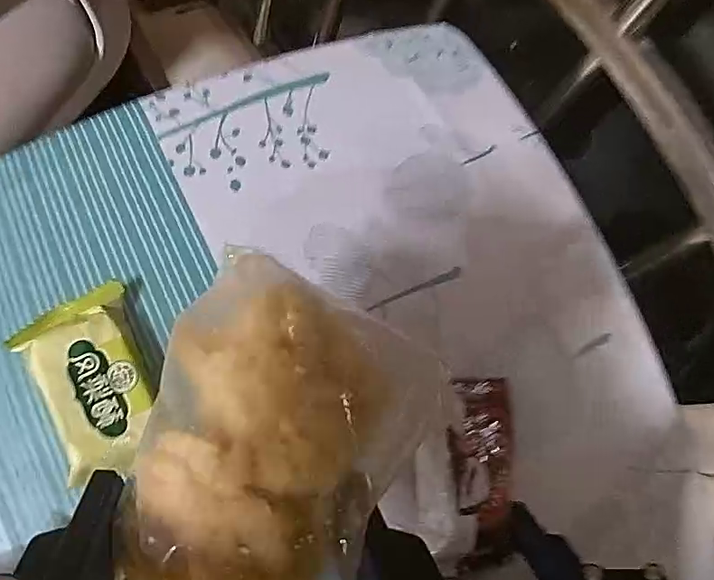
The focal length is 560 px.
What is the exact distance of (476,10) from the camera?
1.177 ft

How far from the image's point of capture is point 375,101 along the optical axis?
0.276m

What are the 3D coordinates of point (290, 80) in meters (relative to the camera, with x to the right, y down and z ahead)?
(-0.029, -0.105, 0.265)

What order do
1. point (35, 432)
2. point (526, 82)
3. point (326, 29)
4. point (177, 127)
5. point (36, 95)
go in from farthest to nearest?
point (326, 29), point (36, 95), point (526, 82), point (177, 127), point (35, 432)

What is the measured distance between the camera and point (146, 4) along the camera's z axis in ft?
2.233

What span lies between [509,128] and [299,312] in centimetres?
22.6

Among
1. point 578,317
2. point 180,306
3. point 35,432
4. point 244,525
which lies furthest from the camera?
point 578,317

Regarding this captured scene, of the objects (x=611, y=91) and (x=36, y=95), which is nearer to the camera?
(x=611, y=91)

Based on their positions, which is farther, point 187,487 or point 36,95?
point 36,95

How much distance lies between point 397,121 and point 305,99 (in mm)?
47

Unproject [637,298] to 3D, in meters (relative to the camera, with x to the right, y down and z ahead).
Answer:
(0.189, 0.001, 0.339)

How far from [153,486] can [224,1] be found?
772mm

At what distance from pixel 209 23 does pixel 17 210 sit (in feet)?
1.995

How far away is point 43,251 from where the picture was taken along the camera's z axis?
8.06 inches

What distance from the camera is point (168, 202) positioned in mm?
227

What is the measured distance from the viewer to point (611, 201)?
33.3 cm

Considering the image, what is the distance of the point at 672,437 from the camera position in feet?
0.881

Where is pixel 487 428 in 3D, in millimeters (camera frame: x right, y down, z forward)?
(55, 54, 219)

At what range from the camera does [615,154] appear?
1.035 feet

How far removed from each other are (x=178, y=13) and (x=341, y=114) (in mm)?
581

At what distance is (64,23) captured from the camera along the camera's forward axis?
46.3cm

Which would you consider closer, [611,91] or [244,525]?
[244,525]

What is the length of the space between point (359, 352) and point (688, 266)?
0.267 meters
